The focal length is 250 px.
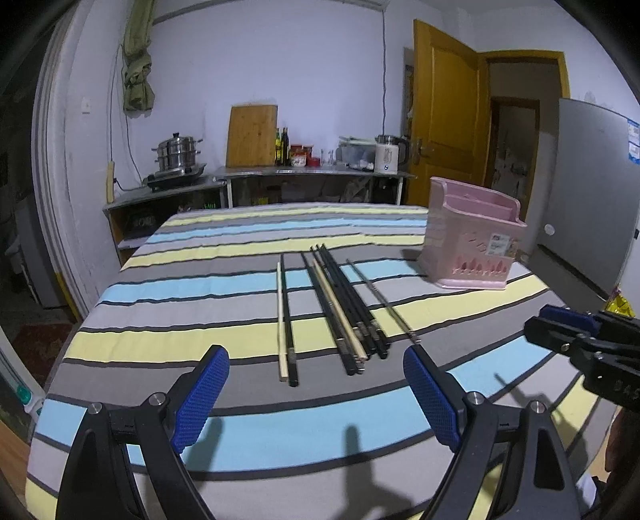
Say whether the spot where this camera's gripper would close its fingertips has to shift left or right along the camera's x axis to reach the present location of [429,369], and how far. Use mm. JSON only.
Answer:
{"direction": "right", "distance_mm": 45}

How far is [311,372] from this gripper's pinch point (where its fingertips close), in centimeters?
7.8

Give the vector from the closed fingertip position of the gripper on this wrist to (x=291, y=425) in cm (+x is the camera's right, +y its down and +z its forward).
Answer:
(-1.8, 6.9, 2.2)

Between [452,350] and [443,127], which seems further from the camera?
[443,127]

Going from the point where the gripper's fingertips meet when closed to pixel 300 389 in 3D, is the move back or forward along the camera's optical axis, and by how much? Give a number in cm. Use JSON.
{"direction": "forward", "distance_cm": 5.0}

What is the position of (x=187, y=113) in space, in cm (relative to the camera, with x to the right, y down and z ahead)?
(-86.5, -110.8, 118.5)

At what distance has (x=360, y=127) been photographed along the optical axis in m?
1.541

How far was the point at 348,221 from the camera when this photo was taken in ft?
1.730

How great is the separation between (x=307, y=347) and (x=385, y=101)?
6.439ft

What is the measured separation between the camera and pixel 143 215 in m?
1.153

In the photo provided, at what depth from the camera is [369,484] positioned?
11.3cm

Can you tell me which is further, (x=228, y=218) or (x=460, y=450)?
(x=228, y=218)

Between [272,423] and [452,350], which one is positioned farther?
[452,350]

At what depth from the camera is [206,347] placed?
0.211m

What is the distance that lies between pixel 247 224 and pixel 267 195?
1.138 meters

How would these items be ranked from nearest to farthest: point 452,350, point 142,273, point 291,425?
point 291,425, point 452,350, point 142,273

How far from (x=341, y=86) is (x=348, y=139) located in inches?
18.59

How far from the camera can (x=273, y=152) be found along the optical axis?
56.06 inches

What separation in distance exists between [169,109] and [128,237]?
90.4 centimetres

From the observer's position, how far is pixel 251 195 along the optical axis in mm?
1488

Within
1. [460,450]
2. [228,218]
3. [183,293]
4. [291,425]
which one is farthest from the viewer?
[228,218]

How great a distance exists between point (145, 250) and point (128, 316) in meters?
0.210

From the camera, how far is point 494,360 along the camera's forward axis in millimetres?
193

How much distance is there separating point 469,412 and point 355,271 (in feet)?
0.933

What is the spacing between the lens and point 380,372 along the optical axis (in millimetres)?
196

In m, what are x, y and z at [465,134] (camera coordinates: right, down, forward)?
(1.133, -1.104, 1.376)

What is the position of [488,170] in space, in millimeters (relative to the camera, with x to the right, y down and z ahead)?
(2400, -1529, 2567)
